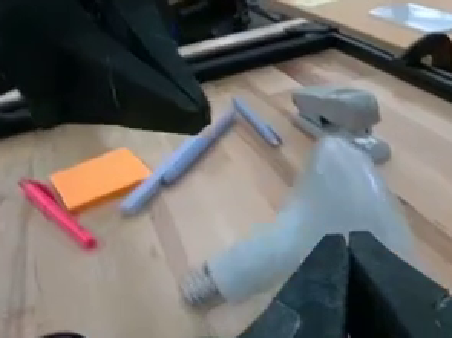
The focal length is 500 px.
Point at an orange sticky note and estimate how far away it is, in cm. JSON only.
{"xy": [94, 181], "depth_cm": 43.4}
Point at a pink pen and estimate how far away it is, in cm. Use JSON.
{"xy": [40, 195], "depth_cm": 42.1}
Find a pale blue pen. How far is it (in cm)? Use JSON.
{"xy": [255, 120], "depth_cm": 50.5}
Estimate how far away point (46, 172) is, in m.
0.476
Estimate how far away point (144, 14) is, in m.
0.200
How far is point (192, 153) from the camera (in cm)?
45.8
